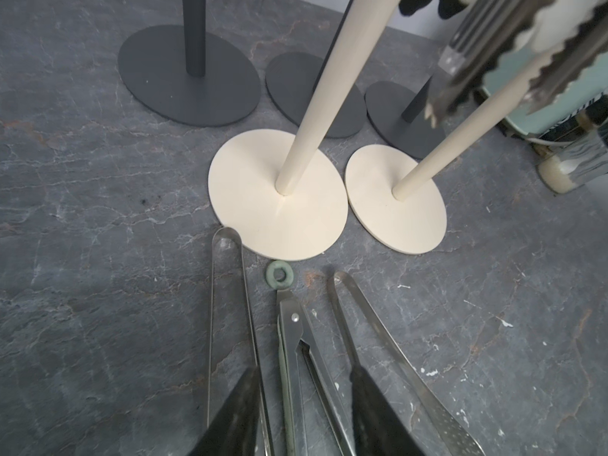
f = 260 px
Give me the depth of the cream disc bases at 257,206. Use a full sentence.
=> Measured from the camera, the cream disc bases at 257,206 is 9.2 inches away.
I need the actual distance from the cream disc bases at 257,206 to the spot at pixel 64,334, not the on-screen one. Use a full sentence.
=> A straight line from the cream disc bases at 257,206 to the spot at pixel 64,334 would be 6.0 inches long.
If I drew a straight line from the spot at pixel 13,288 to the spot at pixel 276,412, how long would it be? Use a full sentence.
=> Taking depth into account, the spot at pixel 13,288 and the spot at pixel 276,412 are 7.2 inches apart.
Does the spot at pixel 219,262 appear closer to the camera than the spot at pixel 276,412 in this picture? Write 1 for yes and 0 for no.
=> 0
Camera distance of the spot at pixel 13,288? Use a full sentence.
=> From where the picture was taken, the spot at pixel 13,288 is about 6.1 inches away.
